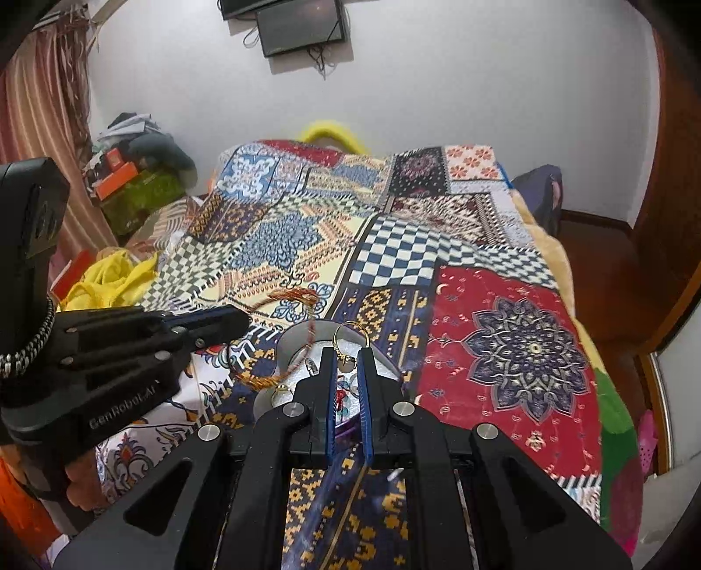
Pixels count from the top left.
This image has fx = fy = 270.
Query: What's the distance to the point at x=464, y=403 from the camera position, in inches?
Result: 6.3 inches
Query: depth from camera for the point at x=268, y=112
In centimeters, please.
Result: 116.2 centimeters
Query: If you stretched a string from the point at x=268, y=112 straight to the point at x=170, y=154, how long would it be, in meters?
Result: 0.678 meters
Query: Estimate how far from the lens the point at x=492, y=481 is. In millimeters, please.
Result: 45 millimeters
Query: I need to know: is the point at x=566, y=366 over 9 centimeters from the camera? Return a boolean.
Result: True
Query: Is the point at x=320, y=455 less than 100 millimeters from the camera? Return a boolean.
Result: True
